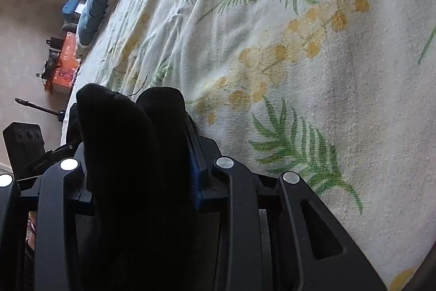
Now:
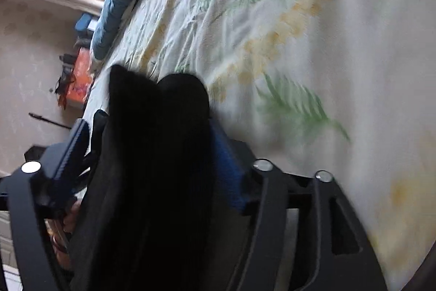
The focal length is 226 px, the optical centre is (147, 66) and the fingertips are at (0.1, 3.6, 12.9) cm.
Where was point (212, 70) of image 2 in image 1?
[199, 80]
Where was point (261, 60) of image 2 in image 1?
[260, 78]
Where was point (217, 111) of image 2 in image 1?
[204, 135]
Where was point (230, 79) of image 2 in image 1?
[220, 97]
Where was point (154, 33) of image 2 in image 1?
[137, 24]
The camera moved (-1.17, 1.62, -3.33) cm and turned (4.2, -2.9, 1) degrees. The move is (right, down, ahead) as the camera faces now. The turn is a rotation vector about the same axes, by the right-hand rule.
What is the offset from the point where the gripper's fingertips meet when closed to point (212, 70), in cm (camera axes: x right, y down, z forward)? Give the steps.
In image 1: (199, 80)
Lens distortion: small
With the camera's turn undone = (199, 80) rotated by (-4.2, 2.9, -1) degrees = (212, 96)
Disparity in y = 96 - 70 = 26 px
Pixels from centre = 96 - 66 = 30 px
Depth = (focal length * move down - pixels from centre * move ahead) / disparity = (226 * 1.62 - 30 * (-3.33)) / 26 = (366.12 - (-99.9)) / 26 = 466.02 / 26 = 17.9 cm
Right of the camera: about 5.3 cm
Down from the camera: about 0.3 cm
Offset = (right, down, depth) - fingertips = (5.3, 0.3, 17.9) - (0.1, 3.6, 12.9) = (5.2, -3.3, 5.0) cm
Between the fingers? no
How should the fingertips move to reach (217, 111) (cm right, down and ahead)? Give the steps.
In image 1: (204, 135)
Lens distortion: small
With the camera's turn undone = (204, 135) rotated by (-4.2, 2.9, -1) degrees = (219, 154)
Disparity in y = 154 - 111 = 43 px
Pixels from centre = 154 - 66 = 88 px
Depth = (focal length * move down - pixels from centre * move ahead) / disparity = (226 * 1.62 - 88 * (-3.33)) / 43 = (366.12 - (-293.04)) / 43 = 659.16 / 43 = 15.3 cm
Right of the camera: about 5.0 cm
Down from the camera: about 3.2 cm
Offset = (right, down, depth) - fingertips = (5.0, 3.2, 15.3) - (0.1, 3.6, 12.9) = (4.9, -0.4, 2.4) cm
Between the fingers? no
